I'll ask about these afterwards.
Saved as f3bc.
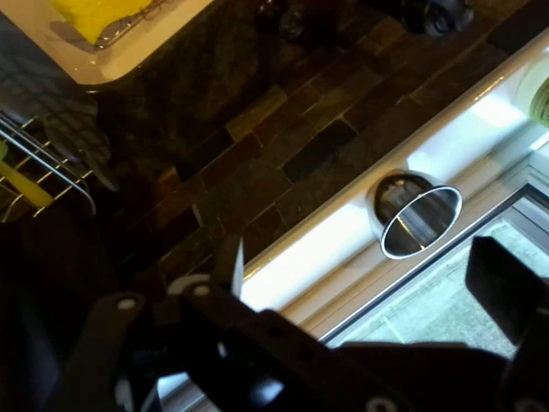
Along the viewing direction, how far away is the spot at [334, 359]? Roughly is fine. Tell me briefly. About 8 cm from the camera.
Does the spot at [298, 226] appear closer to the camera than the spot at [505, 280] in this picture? no
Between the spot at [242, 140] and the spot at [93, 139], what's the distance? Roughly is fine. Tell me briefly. approx 20 cm
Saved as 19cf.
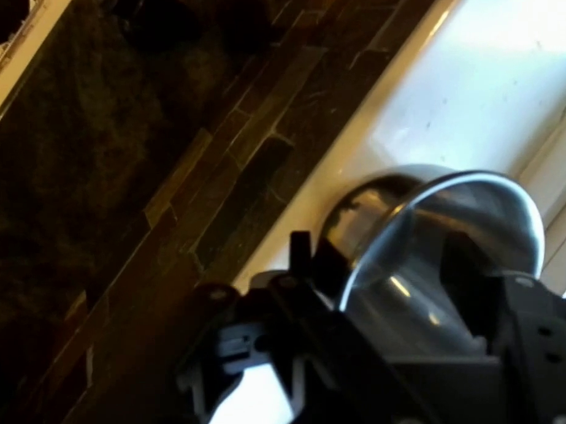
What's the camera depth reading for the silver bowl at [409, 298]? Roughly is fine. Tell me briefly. Approximately 20 cm.
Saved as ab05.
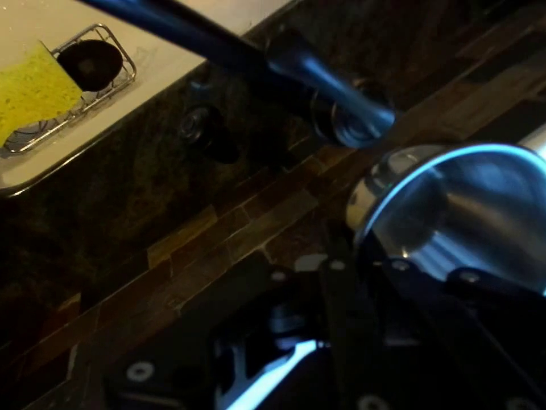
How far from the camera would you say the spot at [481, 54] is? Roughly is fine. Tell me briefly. Somewhere near 47 cm.
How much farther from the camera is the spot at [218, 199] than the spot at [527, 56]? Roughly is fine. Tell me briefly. Around 11 cm deeper.
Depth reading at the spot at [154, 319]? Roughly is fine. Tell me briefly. Somewhere near 40 cm.
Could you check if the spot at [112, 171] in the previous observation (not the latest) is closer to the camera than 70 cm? yes
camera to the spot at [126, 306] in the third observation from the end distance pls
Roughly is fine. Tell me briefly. About 11 cm.
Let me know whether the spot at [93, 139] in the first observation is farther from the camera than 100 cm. no
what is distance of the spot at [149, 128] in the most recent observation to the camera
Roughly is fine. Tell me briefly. Its depth is about 47 cm.
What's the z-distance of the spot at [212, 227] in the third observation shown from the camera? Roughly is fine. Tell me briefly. Roughly 48 cm.
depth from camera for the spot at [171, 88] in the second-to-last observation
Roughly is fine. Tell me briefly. Its depth is about 42 cm.
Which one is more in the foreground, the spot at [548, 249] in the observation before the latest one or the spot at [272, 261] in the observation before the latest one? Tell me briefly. Pretty sure it's the spot at [272, 261] in the observation before the latest one.
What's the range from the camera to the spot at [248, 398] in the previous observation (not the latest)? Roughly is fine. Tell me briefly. It's about 21 cm away.
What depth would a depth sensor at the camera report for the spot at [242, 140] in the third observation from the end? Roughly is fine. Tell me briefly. It's about 59 cm away.
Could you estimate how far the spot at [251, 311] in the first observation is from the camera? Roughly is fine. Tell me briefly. It's roughly 10 cm from the lens.
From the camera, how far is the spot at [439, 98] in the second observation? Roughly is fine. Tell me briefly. Roughly 19 cm from the viewpoint.
